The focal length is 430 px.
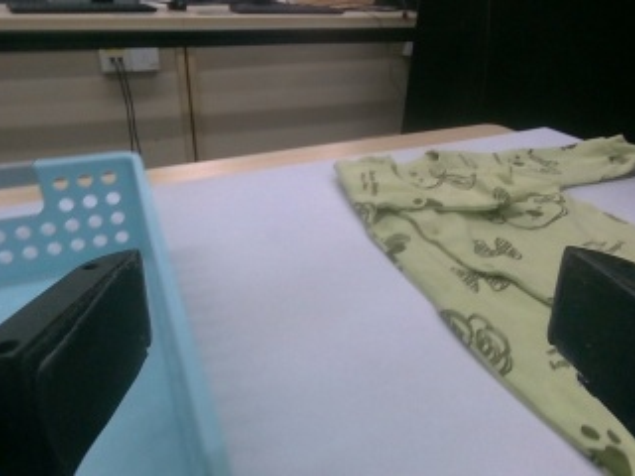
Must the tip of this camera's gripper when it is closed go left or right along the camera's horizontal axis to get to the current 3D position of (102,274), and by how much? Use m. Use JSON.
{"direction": "left", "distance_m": 0.047}

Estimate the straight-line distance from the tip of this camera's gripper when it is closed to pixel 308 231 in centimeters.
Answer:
26.5

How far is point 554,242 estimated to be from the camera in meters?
0.372

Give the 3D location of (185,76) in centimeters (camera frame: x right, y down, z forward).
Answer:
(-43.6, -53.4, 140.5)

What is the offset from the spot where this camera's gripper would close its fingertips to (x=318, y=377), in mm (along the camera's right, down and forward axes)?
(-6, 71, 127)

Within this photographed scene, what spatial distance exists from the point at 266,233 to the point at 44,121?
122.0 cm

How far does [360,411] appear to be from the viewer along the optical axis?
22.4 centimetres

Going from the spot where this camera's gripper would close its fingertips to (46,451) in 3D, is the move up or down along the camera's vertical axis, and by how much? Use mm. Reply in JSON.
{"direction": "down", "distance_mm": 23}

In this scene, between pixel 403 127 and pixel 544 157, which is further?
pixel 403 127

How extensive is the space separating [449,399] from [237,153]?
1514 millimetres

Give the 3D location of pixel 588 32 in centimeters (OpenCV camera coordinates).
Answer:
(69.3, -52.6, 111.0)

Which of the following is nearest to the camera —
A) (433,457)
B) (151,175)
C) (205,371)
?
(433,457)

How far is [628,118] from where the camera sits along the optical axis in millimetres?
1029

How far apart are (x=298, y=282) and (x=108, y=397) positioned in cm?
24.0

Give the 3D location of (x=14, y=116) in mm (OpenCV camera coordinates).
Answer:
(-873, -352, 1208)

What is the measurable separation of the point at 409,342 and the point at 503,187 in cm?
22.7

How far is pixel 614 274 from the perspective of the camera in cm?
7.6

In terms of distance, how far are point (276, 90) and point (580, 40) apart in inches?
37.56

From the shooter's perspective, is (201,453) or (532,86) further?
(532,86)

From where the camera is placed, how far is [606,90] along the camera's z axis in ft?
3.540

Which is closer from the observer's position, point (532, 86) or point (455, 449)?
point (455, 449)

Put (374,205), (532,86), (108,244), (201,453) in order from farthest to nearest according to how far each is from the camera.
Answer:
1. (532,86)
2. (374,205)
3. (108,244)
4. (201,453)

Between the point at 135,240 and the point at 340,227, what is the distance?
170 mm

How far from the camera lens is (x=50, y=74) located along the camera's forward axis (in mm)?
1206

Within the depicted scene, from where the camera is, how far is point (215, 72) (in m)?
1.456

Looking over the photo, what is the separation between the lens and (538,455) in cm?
20.9

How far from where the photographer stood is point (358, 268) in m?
0.333
